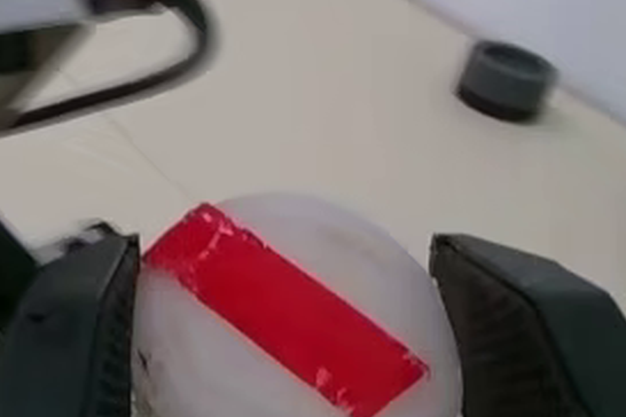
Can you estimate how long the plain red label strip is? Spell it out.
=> three centimetres
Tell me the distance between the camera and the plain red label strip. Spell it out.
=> nine centimetres
